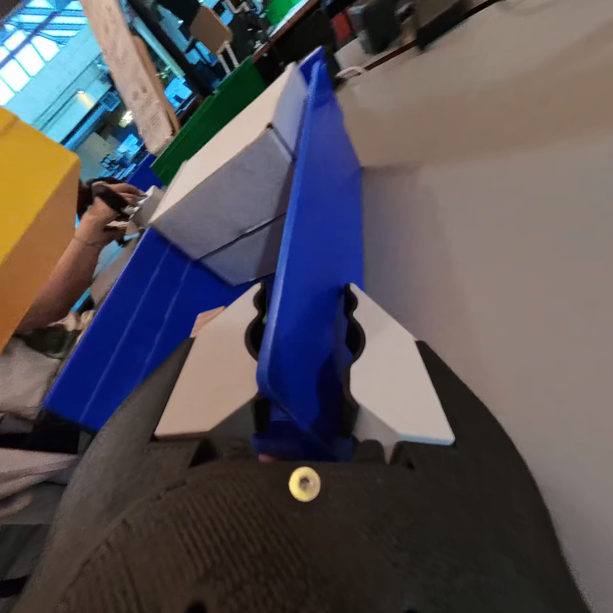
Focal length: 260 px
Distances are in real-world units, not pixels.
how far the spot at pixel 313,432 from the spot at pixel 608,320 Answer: 134 mm.
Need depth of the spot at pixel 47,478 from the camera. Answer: 676 mm.
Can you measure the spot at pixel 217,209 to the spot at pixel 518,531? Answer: 237 mm.
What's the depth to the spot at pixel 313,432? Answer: 94 mm.
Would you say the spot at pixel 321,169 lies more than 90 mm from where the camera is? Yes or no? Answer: Yes.
